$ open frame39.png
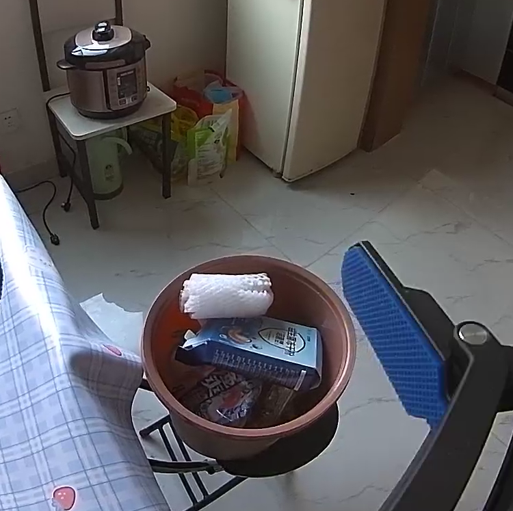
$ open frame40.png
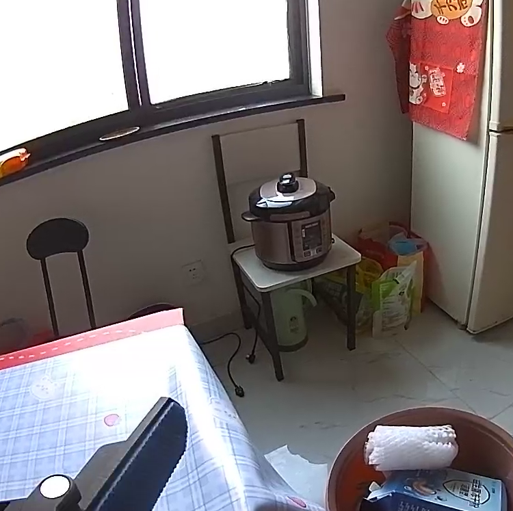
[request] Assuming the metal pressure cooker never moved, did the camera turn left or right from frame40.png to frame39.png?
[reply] right
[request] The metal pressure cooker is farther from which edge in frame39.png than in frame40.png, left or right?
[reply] right
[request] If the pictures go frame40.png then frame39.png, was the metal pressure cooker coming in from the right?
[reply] yes
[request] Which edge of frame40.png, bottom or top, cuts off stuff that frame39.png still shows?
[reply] bottom
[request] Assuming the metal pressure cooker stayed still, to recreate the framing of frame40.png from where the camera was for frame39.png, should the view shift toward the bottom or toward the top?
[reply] toward the top
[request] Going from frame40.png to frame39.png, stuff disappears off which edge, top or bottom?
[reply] top
